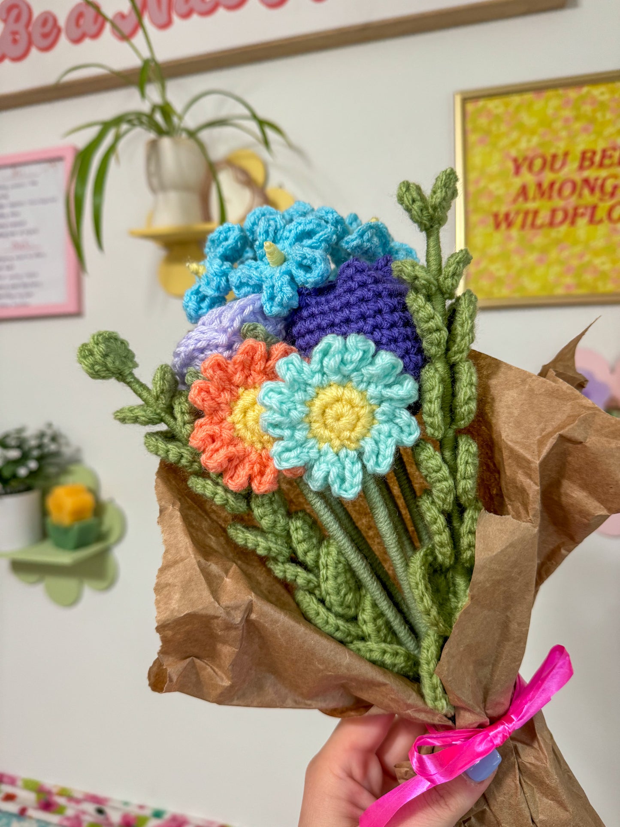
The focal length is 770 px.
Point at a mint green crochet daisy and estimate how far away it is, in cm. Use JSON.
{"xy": [339, 413], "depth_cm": 32.7}
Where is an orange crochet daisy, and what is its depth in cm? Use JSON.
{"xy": [237, 417], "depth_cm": 33.7}
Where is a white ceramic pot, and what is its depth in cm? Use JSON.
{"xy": [175, 181], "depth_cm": 70.4}
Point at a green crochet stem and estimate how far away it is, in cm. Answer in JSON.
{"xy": [442, 426], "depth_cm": 32.9}
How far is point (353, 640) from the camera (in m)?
0.364
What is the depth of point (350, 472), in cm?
32.1
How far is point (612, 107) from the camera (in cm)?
61.6
